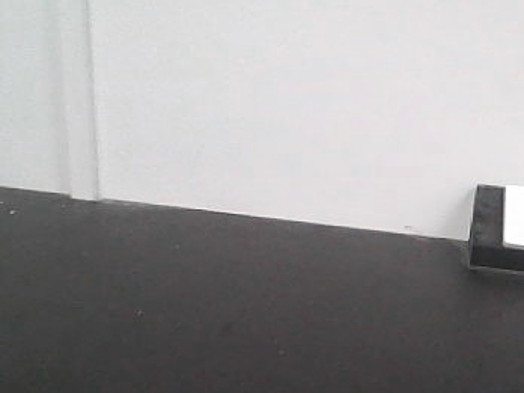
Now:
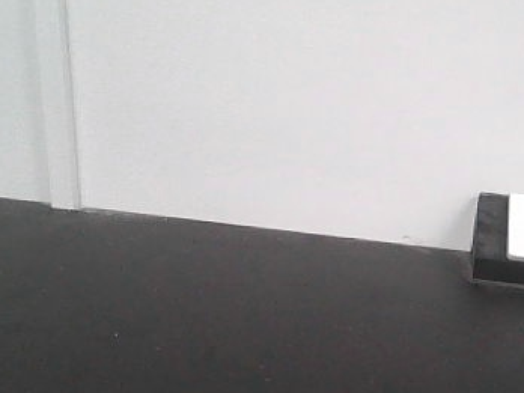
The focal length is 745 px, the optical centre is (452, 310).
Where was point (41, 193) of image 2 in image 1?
[61, 184]
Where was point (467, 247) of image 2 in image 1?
[465, 236]
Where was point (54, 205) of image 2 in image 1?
[74, 196]
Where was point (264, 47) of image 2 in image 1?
[272, 46]
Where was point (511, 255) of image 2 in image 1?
[506, 243]
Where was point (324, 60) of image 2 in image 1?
[329, 59]
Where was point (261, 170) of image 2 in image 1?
[269, 163]
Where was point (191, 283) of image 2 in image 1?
[206, 269]
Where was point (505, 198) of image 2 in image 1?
[501, 189]
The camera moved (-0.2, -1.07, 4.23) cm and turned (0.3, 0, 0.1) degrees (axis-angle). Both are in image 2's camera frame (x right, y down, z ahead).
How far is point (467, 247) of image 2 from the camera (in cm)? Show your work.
In image 1: (465, 236)
Lens distortion: small
Without the rotation = (465, 236) rotated by (-0.3, 0, -0.1) degrees = (465, 240)
Disparity in y = 240 − 247 = -7 px, too small to triangulate
Depth ≈ 81.3 cm
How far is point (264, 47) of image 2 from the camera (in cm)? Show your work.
In image 1: (272, 46)
Lens distortion: small
Without the rotation = (272, 46) rotated by (-0.3, 0, -0.1) degrees = (272, 51)
Disparity in x = 272 − 264 = 8 px, too small to triangulate
Depth ≈ 73.6 cm
